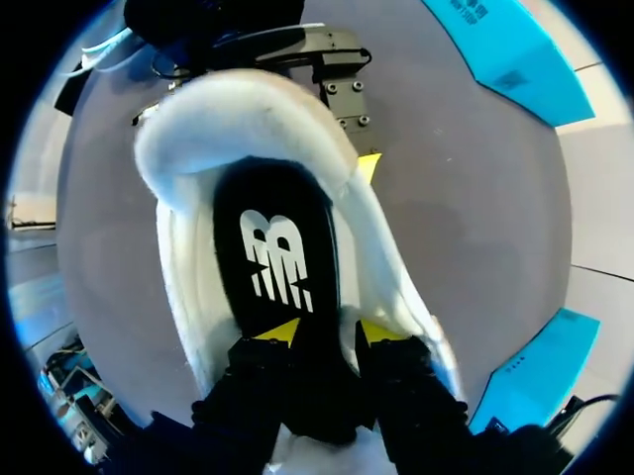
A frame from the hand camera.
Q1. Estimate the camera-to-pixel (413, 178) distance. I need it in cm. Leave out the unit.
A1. 15.3

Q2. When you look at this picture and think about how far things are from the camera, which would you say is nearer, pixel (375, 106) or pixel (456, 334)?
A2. pixel (375, 106)

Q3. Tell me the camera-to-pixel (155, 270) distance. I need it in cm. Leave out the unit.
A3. 13.0

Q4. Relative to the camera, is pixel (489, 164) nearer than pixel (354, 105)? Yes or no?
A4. no

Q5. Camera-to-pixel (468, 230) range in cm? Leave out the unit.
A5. 16.4

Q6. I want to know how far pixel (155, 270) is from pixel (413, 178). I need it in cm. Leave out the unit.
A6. 23.0

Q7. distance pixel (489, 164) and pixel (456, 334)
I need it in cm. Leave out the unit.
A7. 18.4

